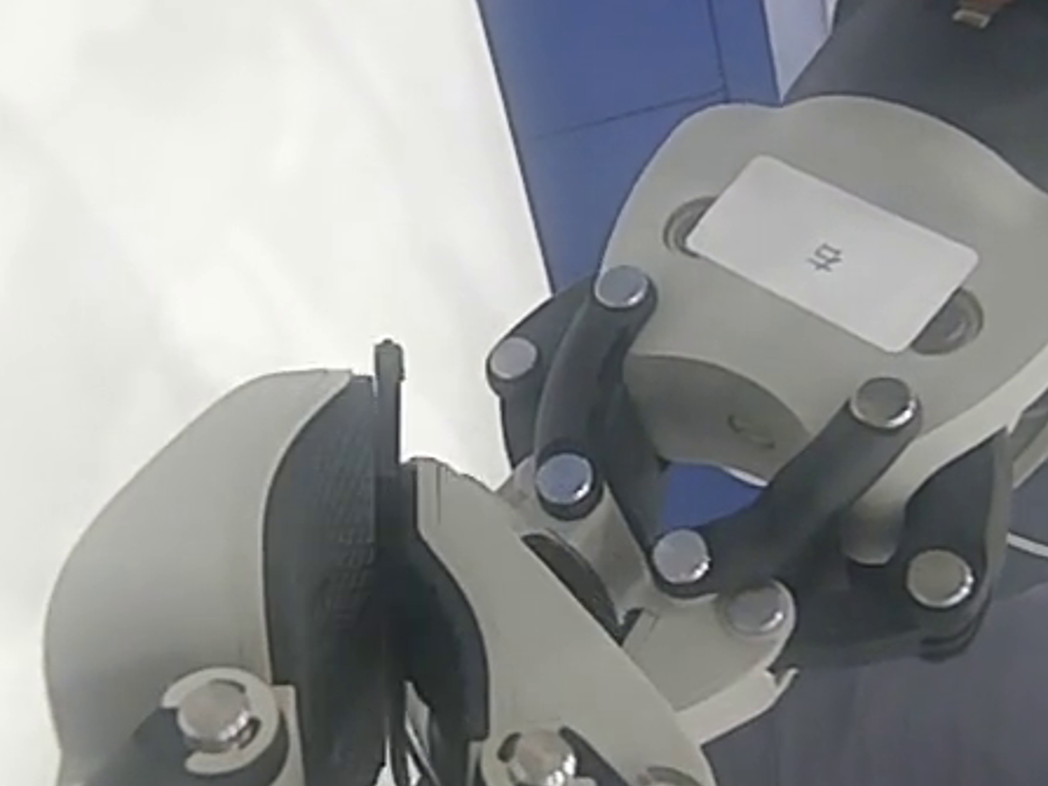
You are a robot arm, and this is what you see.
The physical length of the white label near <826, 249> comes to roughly 4 cm.
